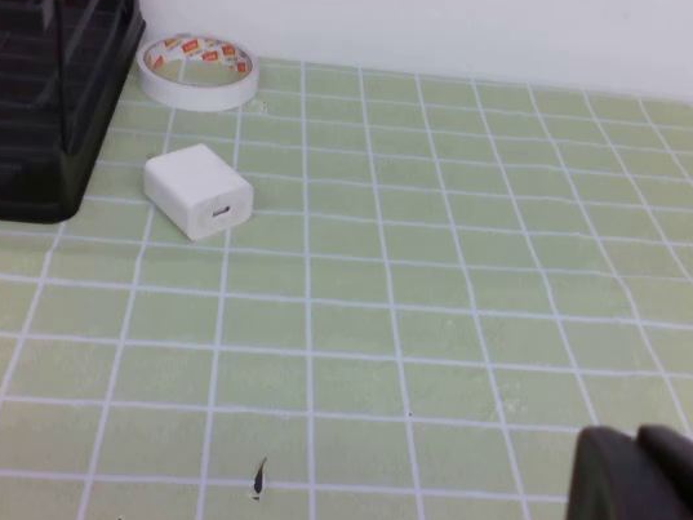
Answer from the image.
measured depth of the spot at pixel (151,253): 45.2 cm.
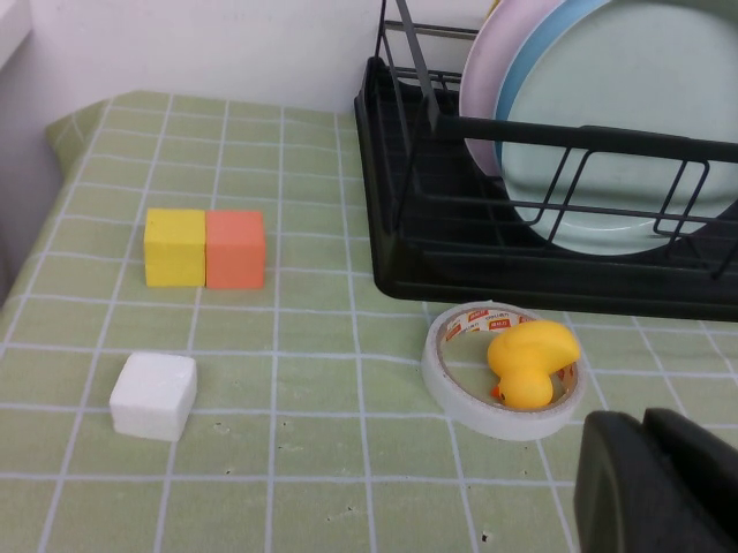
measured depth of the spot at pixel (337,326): 44.7 cm.
